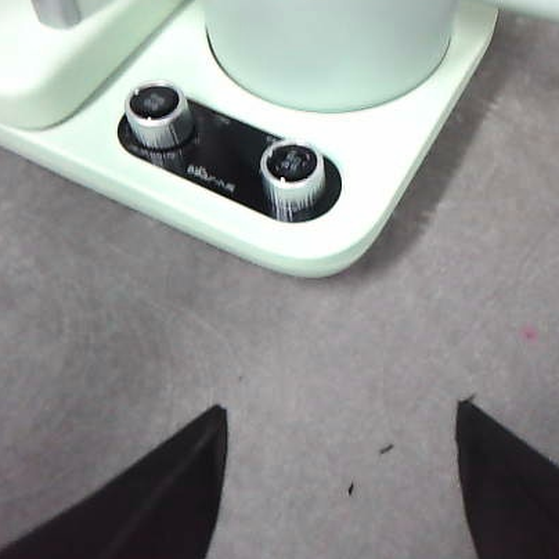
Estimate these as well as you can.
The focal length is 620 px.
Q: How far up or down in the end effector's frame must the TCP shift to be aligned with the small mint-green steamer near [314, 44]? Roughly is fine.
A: up: 7 cm
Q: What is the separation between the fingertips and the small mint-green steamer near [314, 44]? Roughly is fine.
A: 25 cm
